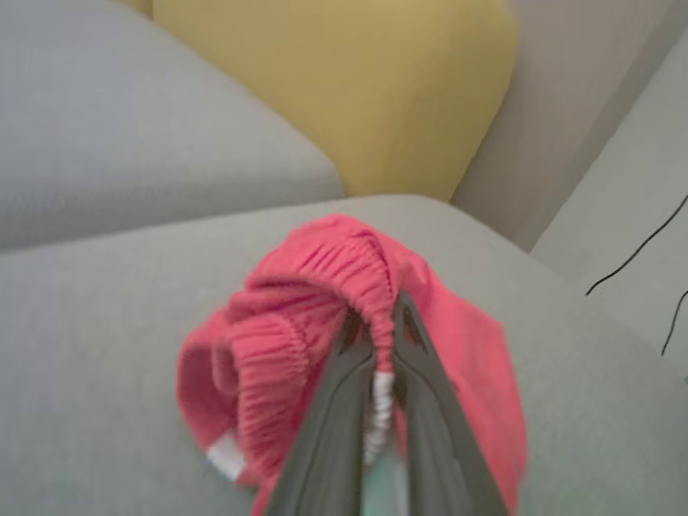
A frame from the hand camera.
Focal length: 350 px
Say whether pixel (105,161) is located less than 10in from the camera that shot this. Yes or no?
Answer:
no
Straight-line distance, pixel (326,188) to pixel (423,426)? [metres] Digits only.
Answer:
0.607
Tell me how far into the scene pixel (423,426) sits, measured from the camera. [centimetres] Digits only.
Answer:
6.4
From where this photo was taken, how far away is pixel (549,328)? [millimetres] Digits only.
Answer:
350
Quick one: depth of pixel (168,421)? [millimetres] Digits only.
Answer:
180
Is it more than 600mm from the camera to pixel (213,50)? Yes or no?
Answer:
yes
